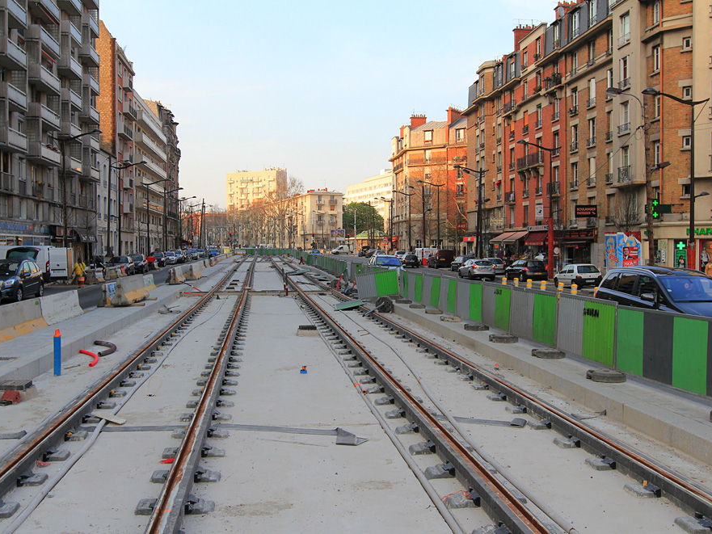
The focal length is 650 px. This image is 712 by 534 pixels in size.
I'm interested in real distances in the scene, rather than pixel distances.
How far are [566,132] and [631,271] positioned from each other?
4292 centimetres

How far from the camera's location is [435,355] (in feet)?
42.8

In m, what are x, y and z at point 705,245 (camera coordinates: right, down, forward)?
(21.64, -1.30, 40.38)

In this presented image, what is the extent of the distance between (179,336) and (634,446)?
11859 millimetres

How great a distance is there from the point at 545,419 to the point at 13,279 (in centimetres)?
2277

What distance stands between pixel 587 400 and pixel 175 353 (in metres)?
8.38

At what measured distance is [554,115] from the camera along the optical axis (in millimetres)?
55063

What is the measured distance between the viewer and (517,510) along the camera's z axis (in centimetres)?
494

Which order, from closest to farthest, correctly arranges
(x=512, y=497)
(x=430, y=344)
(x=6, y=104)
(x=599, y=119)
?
(x=512, y=497) < (x=430, y=344) < (x=6, y=104) < (x=599, y=119)

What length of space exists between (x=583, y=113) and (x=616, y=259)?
63.3 feet

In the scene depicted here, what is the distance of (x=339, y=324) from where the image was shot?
737 inches

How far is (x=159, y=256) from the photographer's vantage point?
6777cm

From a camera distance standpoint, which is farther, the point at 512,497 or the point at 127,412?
the point at 127,412

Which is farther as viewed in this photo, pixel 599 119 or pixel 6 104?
pixel 599 119

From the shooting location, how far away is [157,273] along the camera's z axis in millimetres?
53175

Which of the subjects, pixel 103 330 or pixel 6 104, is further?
pixel 6 104

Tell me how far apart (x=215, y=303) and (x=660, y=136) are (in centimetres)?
3017

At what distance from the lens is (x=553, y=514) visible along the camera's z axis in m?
5.05

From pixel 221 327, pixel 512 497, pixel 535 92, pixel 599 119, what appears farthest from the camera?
pixel 535 92

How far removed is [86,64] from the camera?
6107cm

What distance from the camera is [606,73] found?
46610mm

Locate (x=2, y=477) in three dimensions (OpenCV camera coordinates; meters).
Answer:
(-3.04, 1.82, 5.53)

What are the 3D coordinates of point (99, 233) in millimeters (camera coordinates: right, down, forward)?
(-26590, -3434, 66684)
